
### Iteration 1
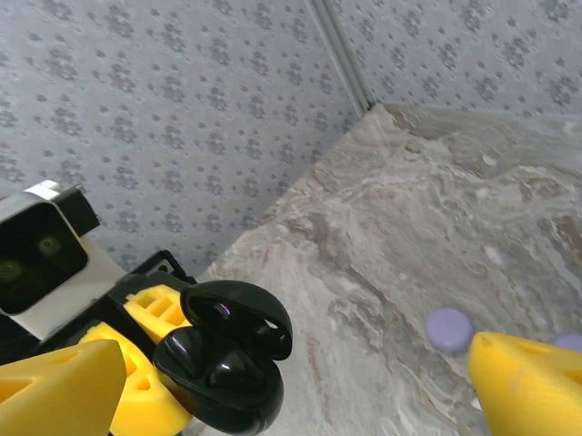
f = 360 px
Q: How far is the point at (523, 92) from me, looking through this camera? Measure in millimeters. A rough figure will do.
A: About 558 millimetres

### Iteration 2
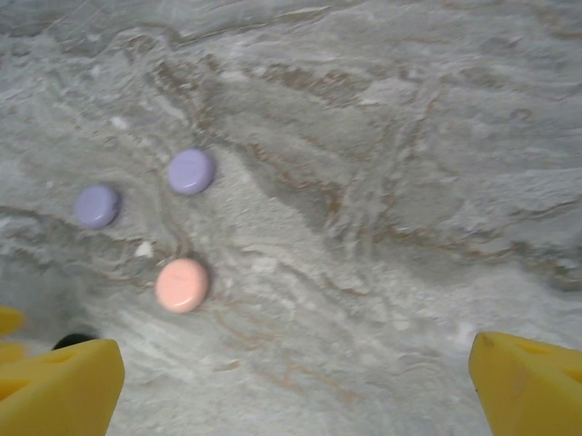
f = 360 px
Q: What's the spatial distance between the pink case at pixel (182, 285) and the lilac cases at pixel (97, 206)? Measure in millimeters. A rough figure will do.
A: About 146 millimetres
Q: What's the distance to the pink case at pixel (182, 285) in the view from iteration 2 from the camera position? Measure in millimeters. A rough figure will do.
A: About 316 millimetres
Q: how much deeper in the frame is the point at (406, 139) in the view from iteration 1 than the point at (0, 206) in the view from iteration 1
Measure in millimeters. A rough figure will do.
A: About 528 millimetres
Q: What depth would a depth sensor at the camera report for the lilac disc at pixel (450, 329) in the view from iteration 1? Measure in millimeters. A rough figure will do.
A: About 388 millimetres
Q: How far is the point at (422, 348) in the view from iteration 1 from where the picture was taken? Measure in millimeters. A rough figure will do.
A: About 406 millimetres
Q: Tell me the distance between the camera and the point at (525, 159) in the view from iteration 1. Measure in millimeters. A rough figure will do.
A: About 508 millimetres
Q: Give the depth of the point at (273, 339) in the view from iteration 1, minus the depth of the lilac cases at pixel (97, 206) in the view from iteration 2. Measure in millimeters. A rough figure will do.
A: -255 millimetres
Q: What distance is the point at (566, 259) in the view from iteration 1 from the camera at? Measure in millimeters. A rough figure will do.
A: About 391 millimetres
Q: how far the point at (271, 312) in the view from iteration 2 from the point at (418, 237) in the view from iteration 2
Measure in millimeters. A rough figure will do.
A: About 139 millimetres
